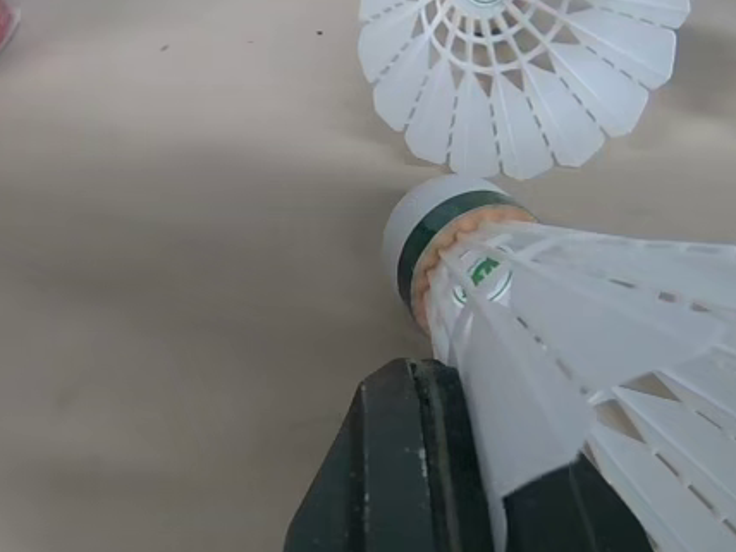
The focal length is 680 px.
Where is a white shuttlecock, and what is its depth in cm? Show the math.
Position in the image: (516, 45)
Edges: (360, 41), (674, 41)
Apparent size = 674 − 360 = 314 px
Actual size ≈ 7.0 cm
Distance = focal length × actual size / apparent size = 680 × 7.0 / 314 = 15.2 cm
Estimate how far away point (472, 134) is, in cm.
15.1
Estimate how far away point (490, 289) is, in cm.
9.8
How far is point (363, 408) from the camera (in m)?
0.07
